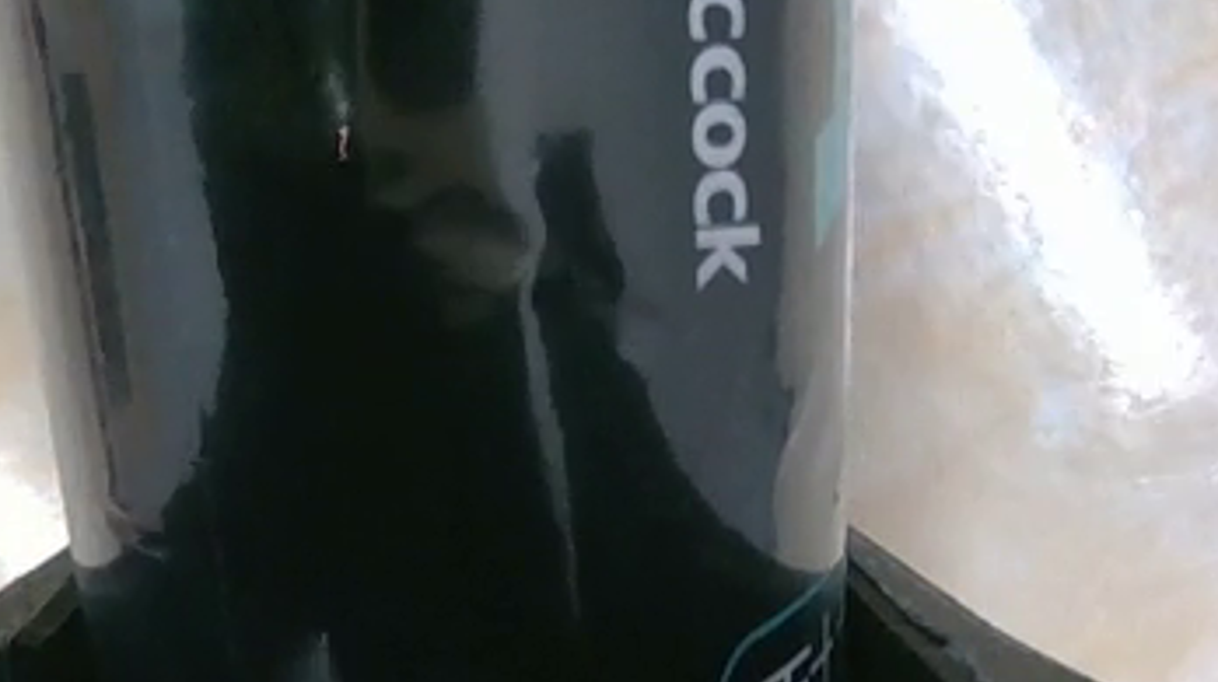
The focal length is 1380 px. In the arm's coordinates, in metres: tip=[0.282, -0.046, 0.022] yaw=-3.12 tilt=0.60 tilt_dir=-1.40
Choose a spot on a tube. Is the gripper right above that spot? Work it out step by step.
Tube: pixel (425, 215)
Going straight down, the gripper lands at: (490, 550)
Offset right in the picture: about 0.001 m
Offset up in the picture: about 0.046 m
Picture right, in the arm's axes = (cos(yaw), sin(yaw)) = (cos(-3.12), sin(-3.12)) = (-1.000, -0.022)
Picture up, in the arm's axes = (-sin(yaw), cos(yaw)) = (0.022, -1.000)
Move = offset right * picture right + offset up * picture up = 0.001 * (-1.000, -0.022) + 0.046 * (0.022, -1.000) = (0.000, -0.046) m
Goal = tip + move = (0.282, -0.046) + (0.000, -0.046) = (0.282, -0.092) m
Length of the move = sqrt(0.000^2 + (-0.046)^2) = 0.046 m
Lined up (within 0.02 m)? 0.046 >= 0.02, so no
